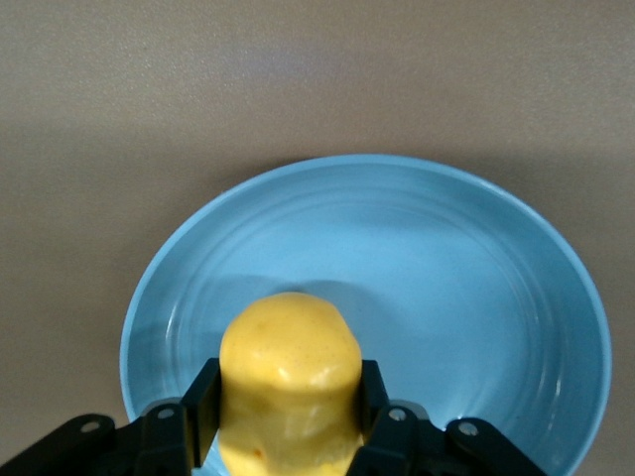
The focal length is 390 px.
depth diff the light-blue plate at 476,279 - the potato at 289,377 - 1.3 in
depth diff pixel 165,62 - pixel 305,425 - 0.8 in
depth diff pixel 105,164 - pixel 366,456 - 2.7 in
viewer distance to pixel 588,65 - 5.6 in
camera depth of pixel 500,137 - 5.9 in
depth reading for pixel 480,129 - 5.9 in
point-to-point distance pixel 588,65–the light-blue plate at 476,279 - 3.6 in
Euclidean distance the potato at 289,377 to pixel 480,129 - 4.6 in
